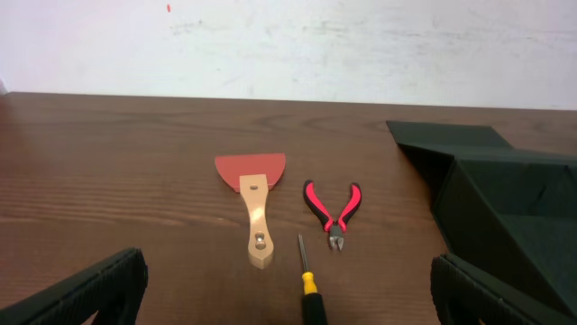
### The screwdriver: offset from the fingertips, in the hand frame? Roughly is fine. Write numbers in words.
Right two centimetres, then down fourteen centimetres, then forward nine centimetres

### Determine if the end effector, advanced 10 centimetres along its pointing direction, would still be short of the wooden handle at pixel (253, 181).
Yes

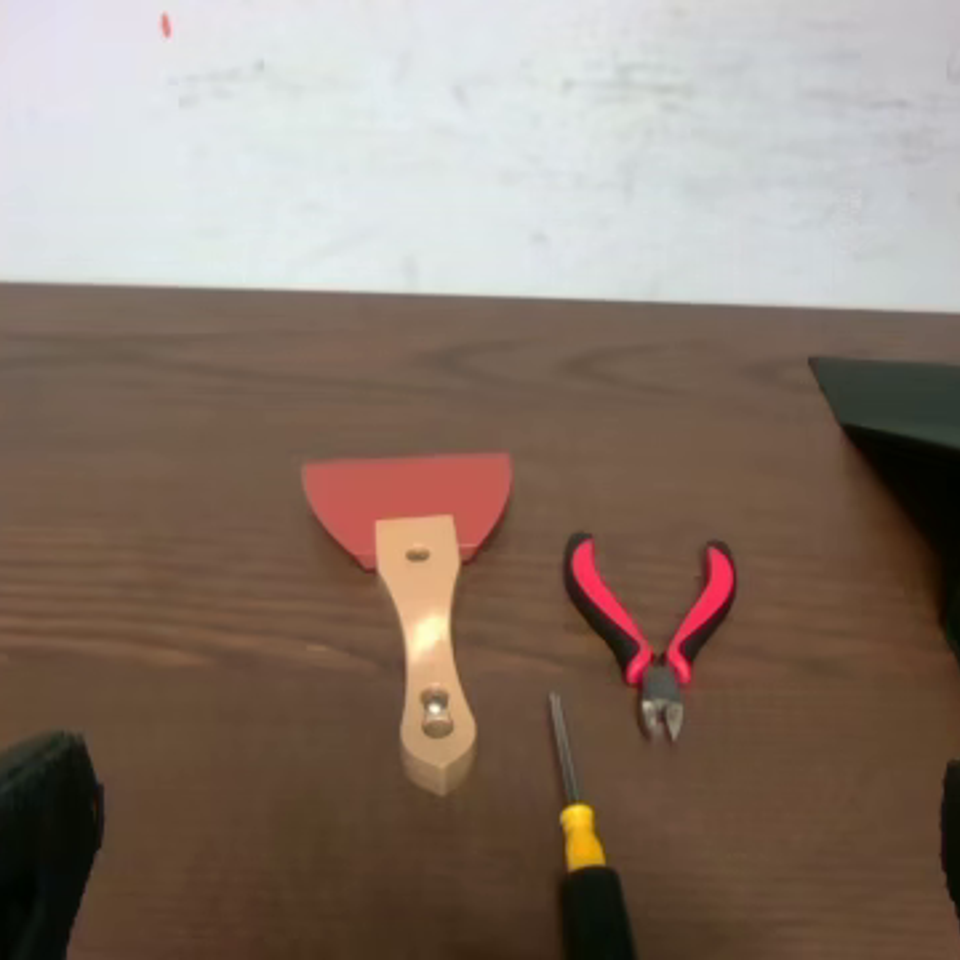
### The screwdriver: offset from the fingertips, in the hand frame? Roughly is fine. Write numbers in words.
Right two centimetres, then down fourteen centimetres, then forward nine centimetres

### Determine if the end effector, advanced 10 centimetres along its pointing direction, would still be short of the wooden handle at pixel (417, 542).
Yes

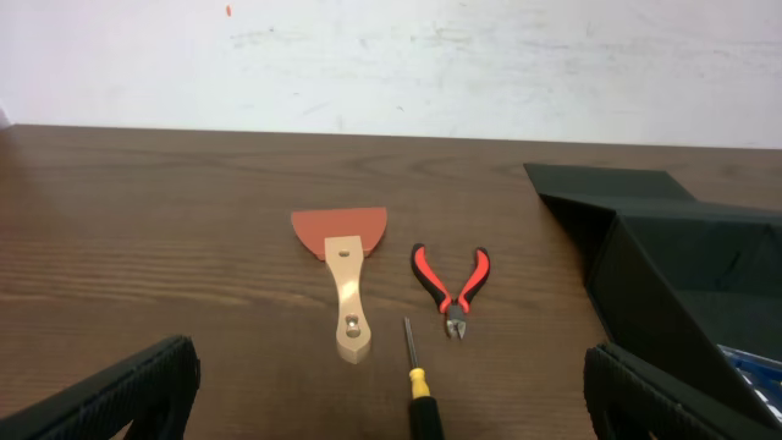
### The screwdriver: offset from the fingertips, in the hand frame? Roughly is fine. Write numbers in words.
Right two centimetres, then down fourteen centimetres, then forward nine centimetres

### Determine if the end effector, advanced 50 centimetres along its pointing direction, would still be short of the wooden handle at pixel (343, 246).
No

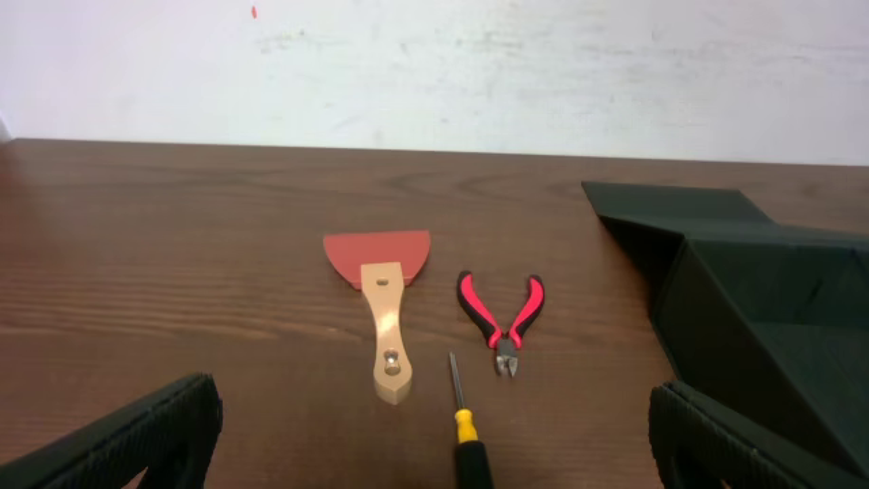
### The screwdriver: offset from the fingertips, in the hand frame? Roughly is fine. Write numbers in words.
Right two centimetres, then down fourteen centimetres, then forward nine centimetres

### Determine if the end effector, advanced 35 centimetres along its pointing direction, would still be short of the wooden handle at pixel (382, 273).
No

